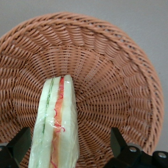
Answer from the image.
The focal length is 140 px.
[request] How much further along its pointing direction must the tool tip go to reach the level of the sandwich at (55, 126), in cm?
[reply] 1.3 cm from the fingertips.
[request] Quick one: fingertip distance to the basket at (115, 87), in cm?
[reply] I estimate 11.0 cm.
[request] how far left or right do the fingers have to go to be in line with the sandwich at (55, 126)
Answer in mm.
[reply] Best guess: 22 mm left.
